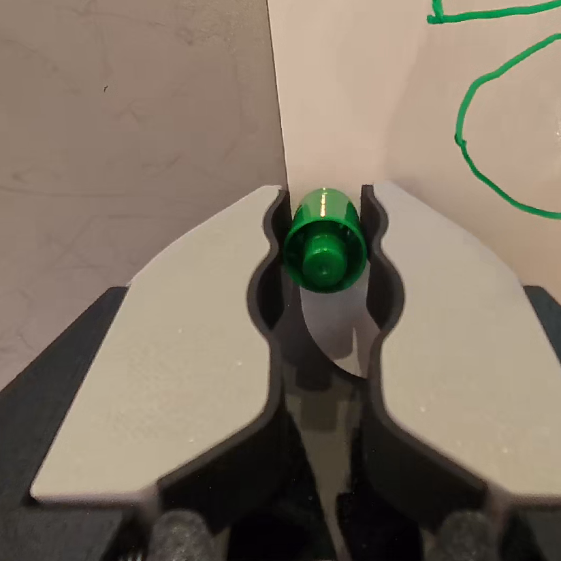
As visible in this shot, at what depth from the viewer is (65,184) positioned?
148 millimetres

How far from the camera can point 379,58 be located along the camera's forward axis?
0.15 metres

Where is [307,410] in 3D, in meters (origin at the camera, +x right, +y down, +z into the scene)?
(0.008, 0.032, 0.140)

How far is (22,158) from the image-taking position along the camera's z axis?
0.15 m

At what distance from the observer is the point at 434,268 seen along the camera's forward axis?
0.312 feet

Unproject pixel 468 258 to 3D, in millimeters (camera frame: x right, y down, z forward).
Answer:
(35, -4, 97)

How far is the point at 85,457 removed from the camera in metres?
0.07

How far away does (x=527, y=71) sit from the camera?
0.15m

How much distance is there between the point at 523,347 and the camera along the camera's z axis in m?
0.08

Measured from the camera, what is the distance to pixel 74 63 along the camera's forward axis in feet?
0.49

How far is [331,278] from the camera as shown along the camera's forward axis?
0.379ft
